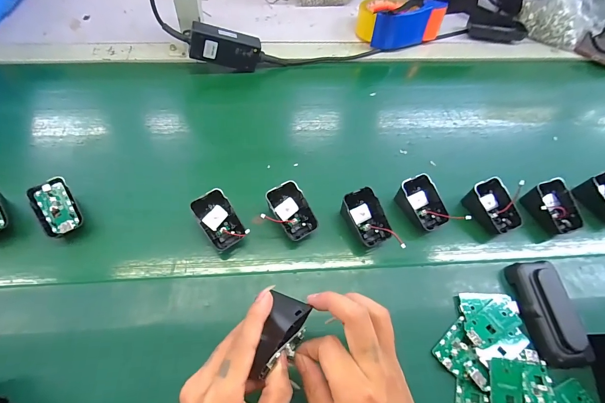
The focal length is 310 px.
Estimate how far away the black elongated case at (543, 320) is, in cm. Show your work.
Edge pixels: (525, 262), (572, 367)
Physical size ≈ 12.6 cm
Size in the image = √((572 − 525)² + (367 − 262)²) = 115 px
Distance from the camera = focal length × physical size ÷ size in the image = 310 × 12.6 ÷ 115 = 34.0 cm
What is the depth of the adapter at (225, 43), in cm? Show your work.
Edge pixels: (190, 39), (260, 58)
Physical size ≈ 12.3 cm
Size in the image = √((260 − 190)² + (58 − 39)²) = 73 px
Distance from the camera = focal length × physical size ÷ size in the image = 310 × 12.3 ÷ 73 = 52.2 cm
